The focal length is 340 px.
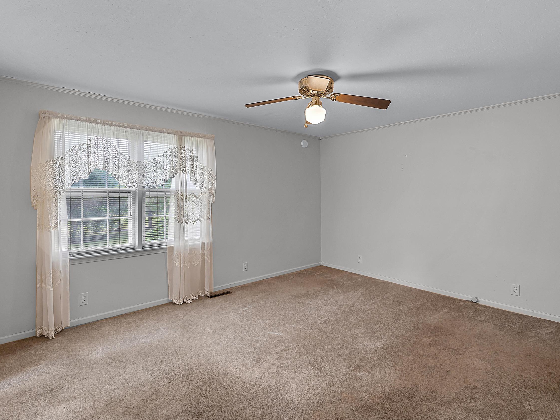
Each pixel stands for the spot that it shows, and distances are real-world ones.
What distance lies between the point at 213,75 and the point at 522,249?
3.84 metres

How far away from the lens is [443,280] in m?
4.59

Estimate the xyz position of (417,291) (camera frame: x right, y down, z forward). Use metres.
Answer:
(1.87, 1.10, 4.71)

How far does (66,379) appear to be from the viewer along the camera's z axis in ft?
8.55

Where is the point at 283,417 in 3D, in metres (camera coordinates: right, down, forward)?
(0.02, 1.30, 2.20)

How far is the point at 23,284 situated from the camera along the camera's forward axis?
321 centimetres

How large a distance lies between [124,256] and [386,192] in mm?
3688

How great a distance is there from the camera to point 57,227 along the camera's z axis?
10.9 ft

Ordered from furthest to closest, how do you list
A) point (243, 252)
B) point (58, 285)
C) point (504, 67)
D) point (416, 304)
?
point (243, 252), point (416, 304), point (58, 285), point (504, 67)

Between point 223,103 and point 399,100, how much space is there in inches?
77.9

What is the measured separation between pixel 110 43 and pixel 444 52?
2403 mm

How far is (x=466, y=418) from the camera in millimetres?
2183

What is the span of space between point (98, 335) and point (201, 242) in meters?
1.56

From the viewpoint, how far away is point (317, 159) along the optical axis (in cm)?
605

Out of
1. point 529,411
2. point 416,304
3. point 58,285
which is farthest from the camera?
point 416,304

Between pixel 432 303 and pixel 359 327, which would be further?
pixel 432 303

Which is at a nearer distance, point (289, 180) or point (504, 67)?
point (504, 67)

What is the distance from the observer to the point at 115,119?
12.2 feet

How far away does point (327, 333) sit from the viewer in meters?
3.42

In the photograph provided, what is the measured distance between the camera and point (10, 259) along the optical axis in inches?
123

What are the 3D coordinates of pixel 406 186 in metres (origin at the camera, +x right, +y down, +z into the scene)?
(1.82, -0.35, 4.89)

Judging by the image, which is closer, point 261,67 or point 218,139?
point 261,67

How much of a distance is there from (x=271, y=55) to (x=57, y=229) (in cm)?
263
